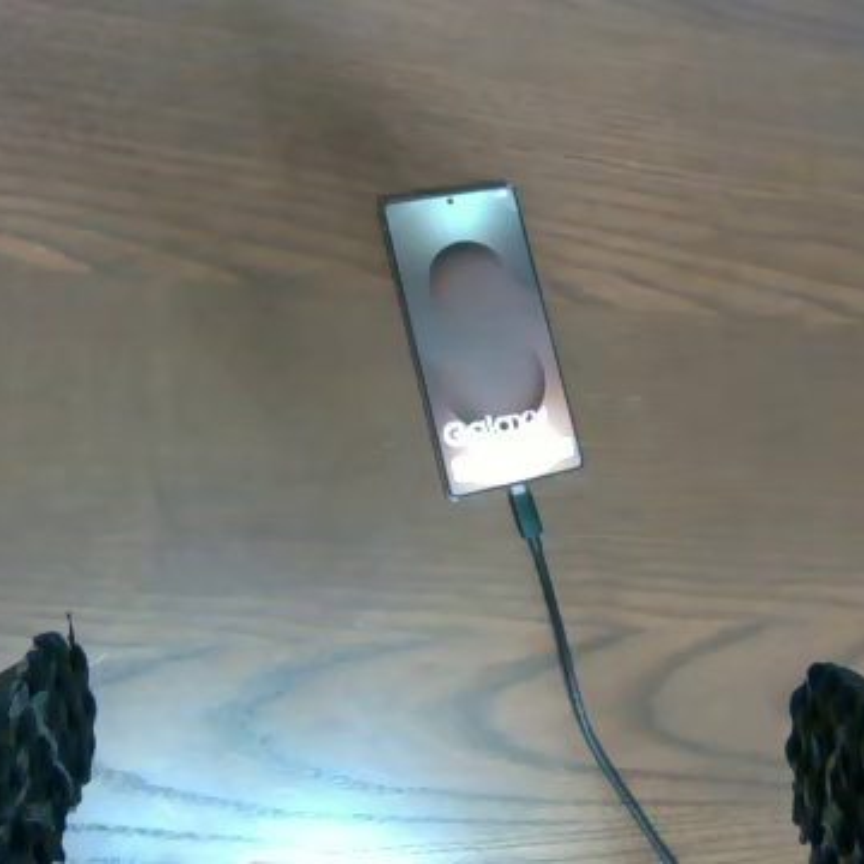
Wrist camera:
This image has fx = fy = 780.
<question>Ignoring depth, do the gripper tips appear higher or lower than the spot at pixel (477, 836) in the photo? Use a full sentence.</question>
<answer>In the photo, the gripper tips appear higher than the spot at pixel (477, 836).</answer>
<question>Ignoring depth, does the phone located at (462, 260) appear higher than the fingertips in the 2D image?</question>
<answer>Yes.</answer>
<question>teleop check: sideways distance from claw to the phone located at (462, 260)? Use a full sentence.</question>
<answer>Taken left-right from the claw, the phone is located 3 mm right.</answer>
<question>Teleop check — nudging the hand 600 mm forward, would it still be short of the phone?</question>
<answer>no</answer>
